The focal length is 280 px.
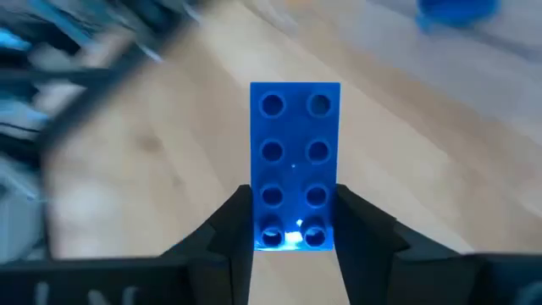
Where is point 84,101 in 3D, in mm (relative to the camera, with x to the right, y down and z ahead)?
(-339, -91, 492)

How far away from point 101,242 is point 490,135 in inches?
17.43

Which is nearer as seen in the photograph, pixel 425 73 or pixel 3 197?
pixel 425 73

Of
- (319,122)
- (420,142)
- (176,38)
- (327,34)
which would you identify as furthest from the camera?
(176,38)

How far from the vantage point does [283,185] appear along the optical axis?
99mm

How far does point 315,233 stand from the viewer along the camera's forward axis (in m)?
0.10

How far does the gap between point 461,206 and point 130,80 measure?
1.622 ft

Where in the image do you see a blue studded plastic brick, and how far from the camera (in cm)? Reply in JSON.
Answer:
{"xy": [295, 161], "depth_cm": 9.8}

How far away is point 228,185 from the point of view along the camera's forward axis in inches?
12.12

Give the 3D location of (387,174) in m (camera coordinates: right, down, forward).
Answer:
(0.101, 0.021, 0.233)

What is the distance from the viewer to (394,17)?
299 mm

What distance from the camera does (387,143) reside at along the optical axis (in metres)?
0.25

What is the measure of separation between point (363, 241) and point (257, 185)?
0.04m

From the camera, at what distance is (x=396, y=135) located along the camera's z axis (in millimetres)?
247

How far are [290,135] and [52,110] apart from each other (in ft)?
1.92

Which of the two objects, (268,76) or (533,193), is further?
(268,76)

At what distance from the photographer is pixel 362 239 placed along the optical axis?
0.07 meters

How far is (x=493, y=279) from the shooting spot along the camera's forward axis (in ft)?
0.12
